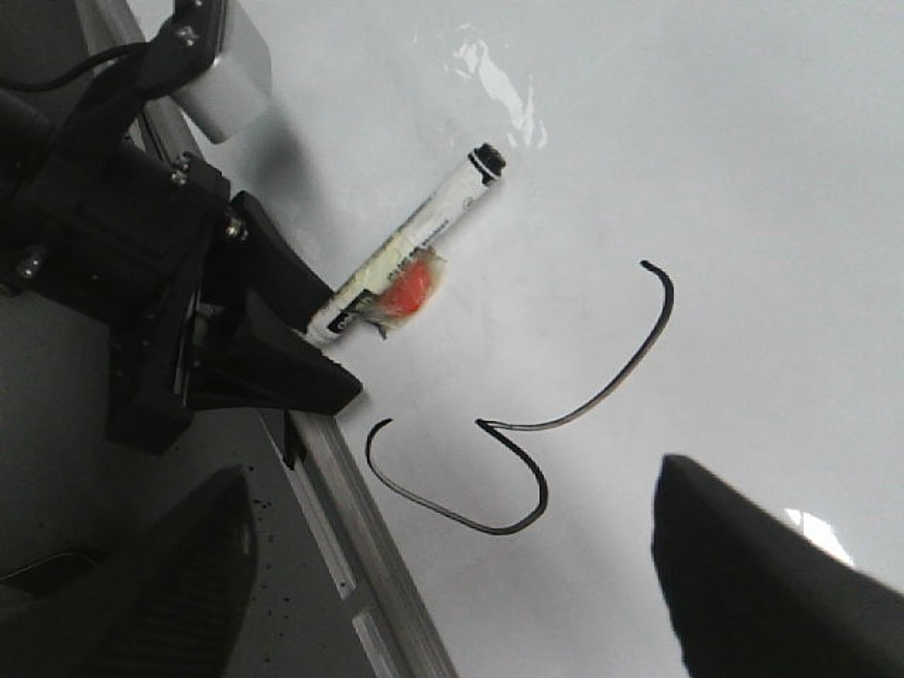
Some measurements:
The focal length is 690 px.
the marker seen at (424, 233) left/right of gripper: left
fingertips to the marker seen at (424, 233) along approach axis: 18.8 centimetres
